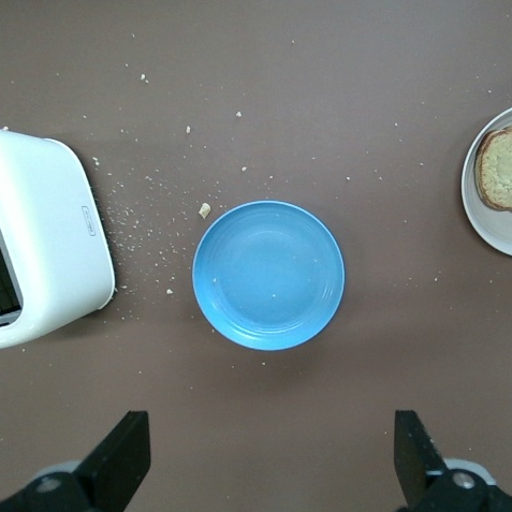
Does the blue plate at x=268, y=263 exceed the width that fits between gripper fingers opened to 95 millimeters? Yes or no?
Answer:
Yes
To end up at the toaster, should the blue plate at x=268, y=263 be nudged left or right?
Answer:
Left
